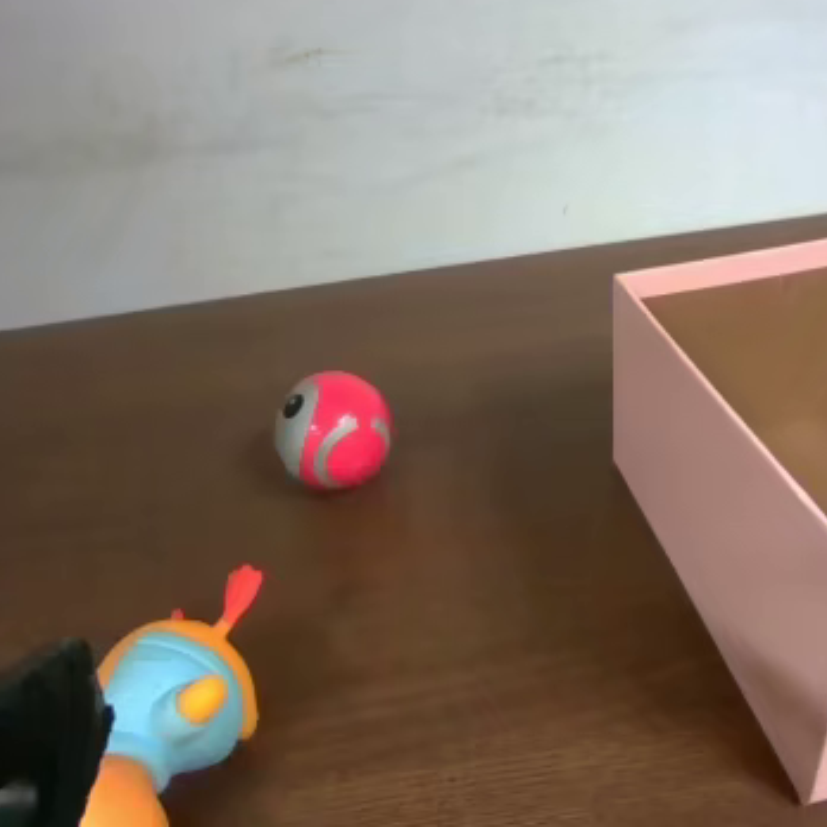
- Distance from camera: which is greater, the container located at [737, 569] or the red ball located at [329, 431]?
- the red ball
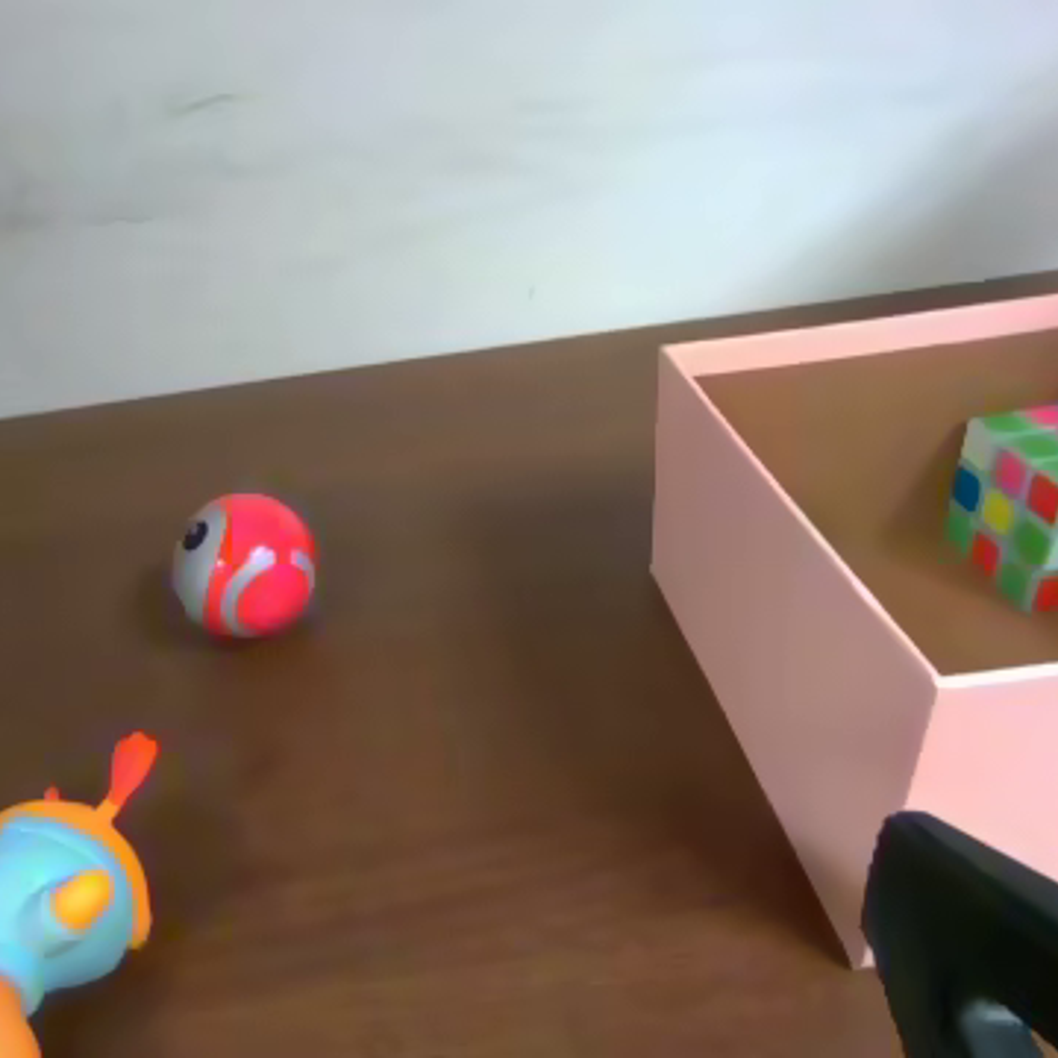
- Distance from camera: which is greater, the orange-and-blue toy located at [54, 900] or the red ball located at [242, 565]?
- the red ball
